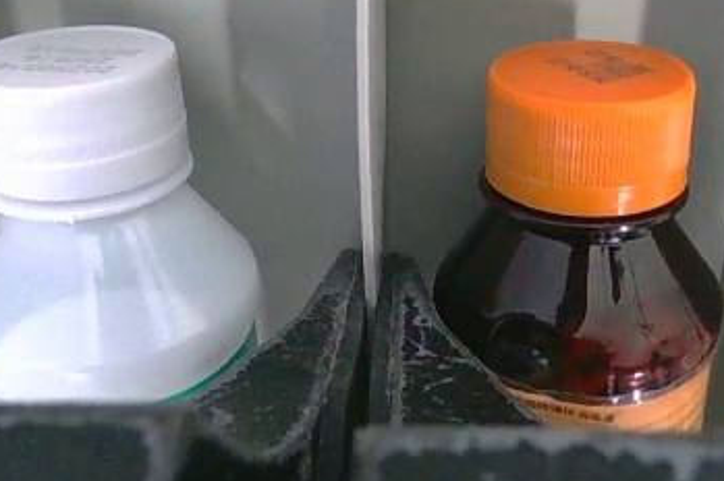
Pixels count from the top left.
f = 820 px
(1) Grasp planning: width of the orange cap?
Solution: 2.7 centimetres
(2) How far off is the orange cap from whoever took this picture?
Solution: 10.2 centimetres
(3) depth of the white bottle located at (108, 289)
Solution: 10.5 centimetres
